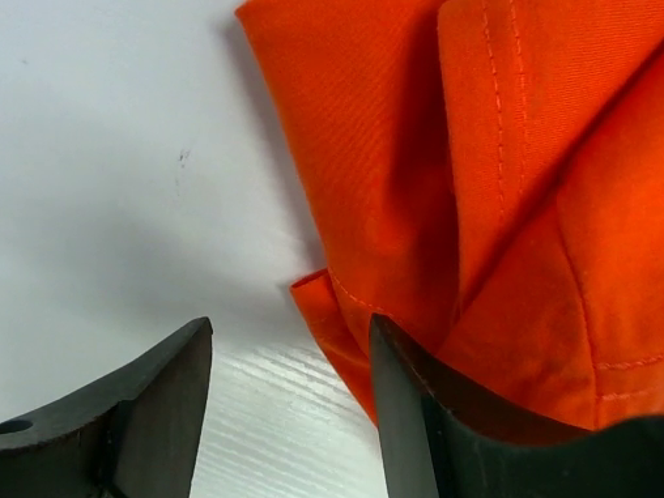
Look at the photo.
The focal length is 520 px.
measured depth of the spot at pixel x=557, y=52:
12 cm
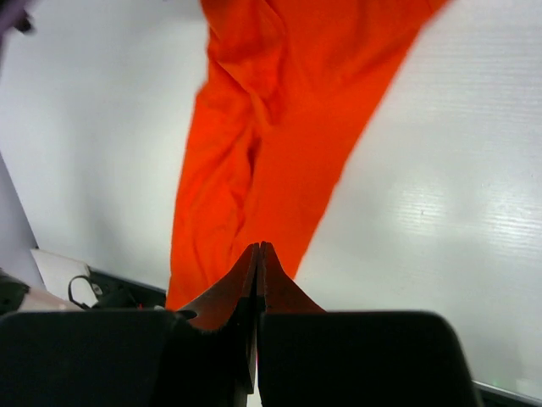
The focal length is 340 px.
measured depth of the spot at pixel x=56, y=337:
3 cm
